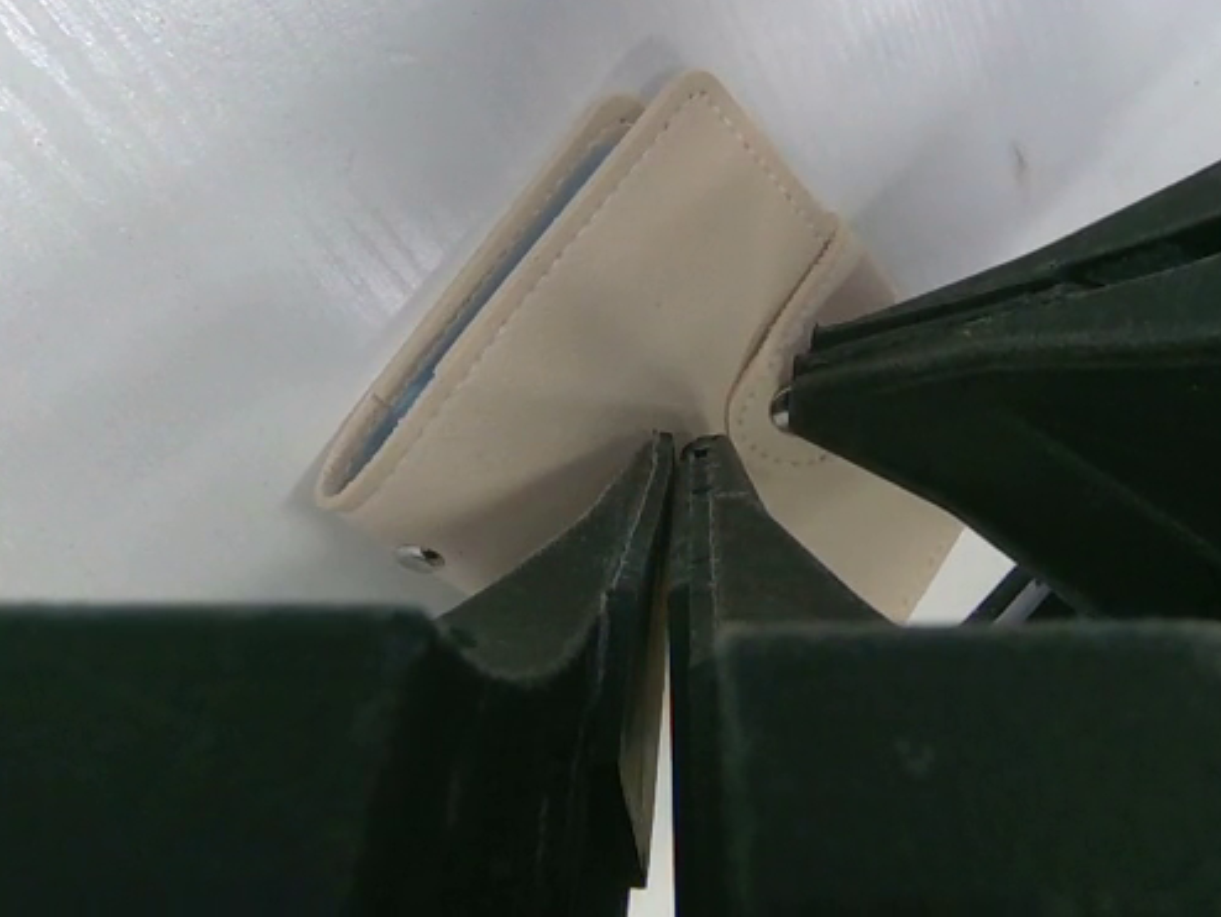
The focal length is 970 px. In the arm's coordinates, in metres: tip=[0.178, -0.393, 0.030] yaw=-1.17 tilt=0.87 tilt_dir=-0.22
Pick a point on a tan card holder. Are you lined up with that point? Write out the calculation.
Tan card holder: pixel (646, 297)
Going straight down, the gripper lands at: (637, 434)
Offset right in the image ≈ -0.006 m
Offset up in the image ≈ 0.025 m
Image right, in the arm's axes = (cos(yaw), sin(yaw)) = (cos(-1.17), sin(-1.17)) = (0.390, -0.921)
Image up, in the arm's axes = (-sin(yaw), cos(yaw)) = (0.921, 0.390)
Move = offset right · image right + offset up · image up = -0.006 · (0.390, -0.921) + 0.025 · (0.921, 0.390) = (0.021, 0.015) m
Goal = tip + move = (0.178, -0.393) + (0.021, 0.015) = (0.199, -0.378) m
Distance to move = √(0.021² + 0.015²) = 0.026 m
Lined up (within 0.02 m)? 0.026 ≥ 0.02, so no
